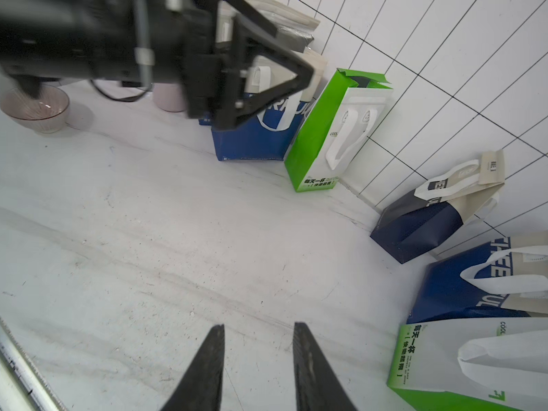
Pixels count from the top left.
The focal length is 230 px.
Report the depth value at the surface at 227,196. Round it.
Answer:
54 cm.
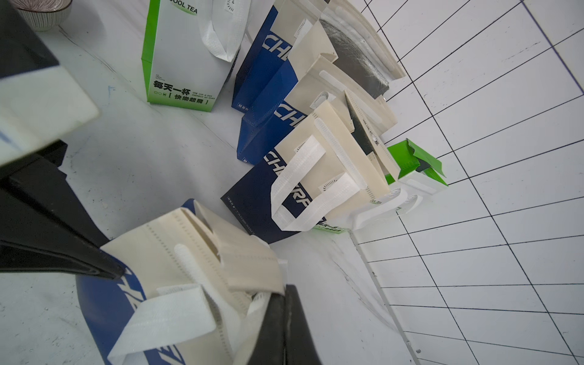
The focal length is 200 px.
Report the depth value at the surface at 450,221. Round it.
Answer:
45 cm.
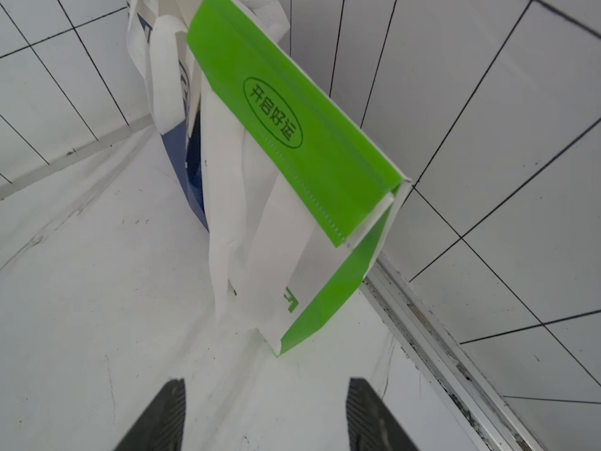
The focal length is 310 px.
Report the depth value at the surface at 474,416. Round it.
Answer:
32 cm.
